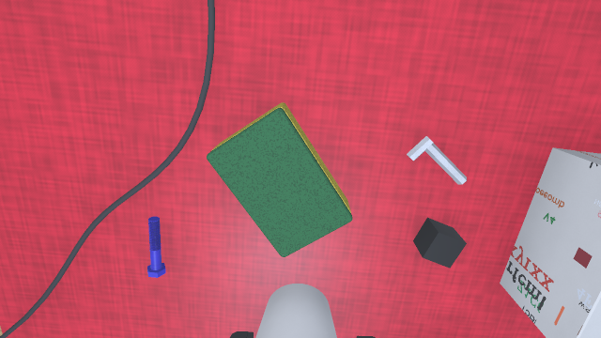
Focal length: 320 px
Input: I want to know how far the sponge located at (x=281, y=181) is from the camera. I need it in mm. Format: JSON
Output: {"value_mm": 200}
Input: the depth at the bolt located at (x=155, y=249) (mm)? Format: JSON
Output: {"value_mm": 243}
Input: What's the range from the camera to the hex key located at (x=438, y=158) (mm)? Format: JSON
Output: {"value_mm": 217}
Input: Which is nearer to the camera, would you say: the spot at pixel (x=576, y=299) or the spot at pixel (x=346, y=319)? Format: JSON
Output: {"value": "spot at pixel (x=576, y=299)"}
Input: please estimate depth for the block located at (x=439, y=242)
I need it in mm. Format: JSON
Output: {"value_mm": 221}
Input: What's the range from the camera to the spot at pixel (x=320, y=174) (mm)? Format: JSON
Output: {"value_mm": 198}
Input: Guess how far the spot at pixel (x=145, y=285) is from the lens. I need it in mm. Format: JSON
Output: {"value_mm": 266}
